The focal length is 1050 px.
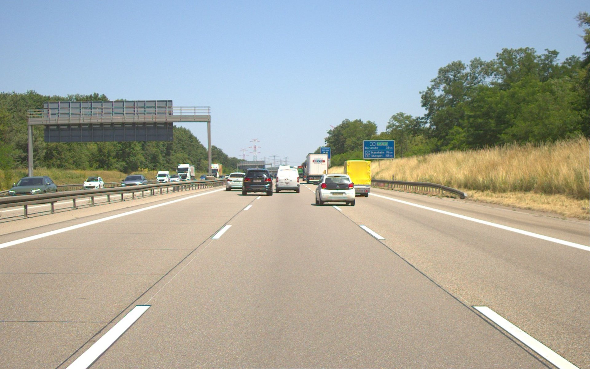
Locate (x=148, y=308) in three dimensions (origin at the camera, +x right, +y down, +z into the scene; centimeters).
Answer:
(-156, 137, 1138)

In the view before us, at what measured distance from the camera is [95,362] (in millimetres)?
8264

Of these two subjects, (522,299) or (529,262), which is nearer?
(522,299)

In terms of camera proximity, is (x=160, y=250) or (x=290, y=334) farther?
(x=160, y=250)

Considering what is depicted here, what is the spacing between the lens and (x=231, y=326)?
10.2 metres

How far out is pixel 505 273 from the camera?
15.5 metres

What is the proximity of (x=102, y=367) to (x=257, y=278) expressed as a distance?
665cm

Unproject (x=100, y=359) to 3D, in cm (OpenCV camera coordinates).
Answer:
(-154, 142, 842)

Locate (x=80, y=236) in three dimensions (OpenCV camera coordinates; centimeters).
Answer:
(-471, 122, 2337)

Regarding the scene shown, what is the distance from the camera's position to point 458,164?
79.1 meters

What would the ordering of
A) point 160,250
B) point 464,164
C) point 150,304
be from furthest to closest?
point 464,164 > point 160,250 > point 150,304

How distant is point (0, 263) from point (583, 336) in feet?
33.2

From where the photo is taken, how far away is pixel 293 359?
8.43 m

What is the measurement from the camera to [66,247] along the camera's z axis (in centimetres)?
1997

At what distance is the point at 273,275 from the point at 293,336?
5596 millimetres

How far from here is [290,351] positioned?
8673 mm

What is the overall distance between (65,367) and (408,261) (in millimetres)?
10205

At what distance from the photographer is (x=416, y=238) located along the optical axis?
2341 cm

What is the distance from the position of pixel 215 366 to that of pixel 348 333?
6.40 ft

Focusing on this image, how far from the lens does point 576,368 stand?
8.08m

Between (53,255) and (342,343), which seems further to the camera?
(53,255)

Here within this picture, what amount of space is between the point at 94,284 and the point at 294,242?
27.7 ft

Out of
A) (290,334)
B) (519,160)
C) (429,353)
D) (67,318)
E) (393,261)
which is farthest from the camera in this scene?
(519,160)
